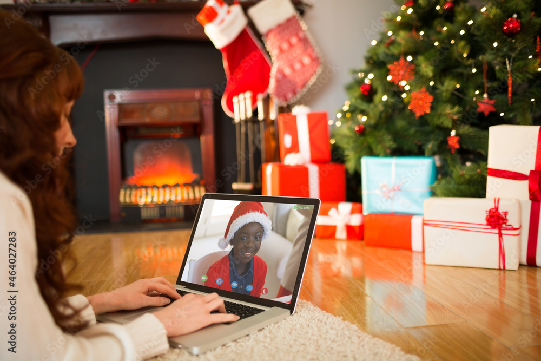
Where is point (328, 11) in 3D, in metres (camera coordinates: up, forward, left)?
(1.25, 3.02, -0.43)

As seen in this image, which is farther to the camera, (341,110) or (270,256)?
(341,110)

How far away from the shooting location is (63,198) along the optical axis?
676 millimetres

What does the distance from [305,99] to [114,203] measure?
5.19 feet

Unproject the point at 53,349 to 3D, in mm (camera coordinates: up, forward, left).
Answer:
(-236, 573, 303)

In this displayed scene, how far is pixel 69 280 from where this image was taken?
1545mm

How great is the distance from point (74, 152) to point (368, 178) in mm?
2134

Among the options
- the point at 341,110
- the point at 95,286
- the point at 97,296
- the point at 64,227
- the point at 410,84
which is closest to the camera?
the point at 64,227

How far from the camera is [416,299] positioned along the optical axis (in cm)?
122

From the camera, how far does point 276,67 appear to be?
2.78 meters

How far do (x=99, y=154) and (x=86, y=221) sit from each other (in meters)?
0.50

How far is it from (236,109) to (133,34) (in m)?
0.85

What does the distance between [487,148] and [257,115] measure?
157 centimetres

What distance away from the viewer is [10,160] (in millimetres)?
556

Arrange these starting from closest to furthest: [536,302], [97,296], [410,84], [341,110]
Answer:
[97,296] → [536,302] → [410,84] → [341,110]

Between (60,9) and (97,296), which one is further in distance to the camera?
(60,9)

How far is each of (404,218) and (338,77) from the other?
150 centimetres

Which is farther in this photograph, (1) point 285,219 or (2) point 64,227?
(1) point 285,219

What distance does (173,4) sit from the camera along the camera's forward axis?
8.80 feet

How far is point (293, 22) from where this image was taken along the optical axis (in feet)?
9.20

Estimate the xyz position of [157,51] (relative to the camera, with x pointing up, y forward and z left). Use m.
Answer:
(0.96, 3.03, 0.84)

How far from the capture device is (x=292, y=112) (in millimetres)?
2549

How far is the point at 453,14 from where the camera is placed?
212 cm
